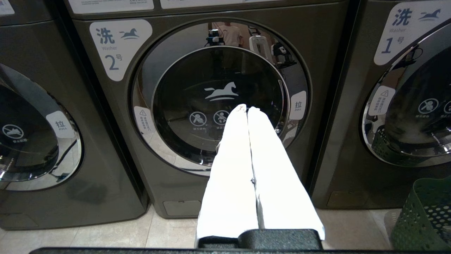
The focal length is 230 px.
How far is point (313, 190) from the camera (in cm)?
99.8
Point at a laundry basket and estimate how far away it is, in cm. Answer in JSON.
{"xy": [421, 230], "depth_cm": 70.5}
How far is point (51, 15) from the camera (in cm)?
55.6
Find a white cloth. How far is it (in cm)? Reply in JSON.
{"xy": [229, 32], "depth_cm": 56.3}
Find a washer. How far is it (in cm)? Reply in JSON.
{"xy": [69, 185], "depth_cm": 88.0}
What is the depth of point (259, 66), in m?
0.630
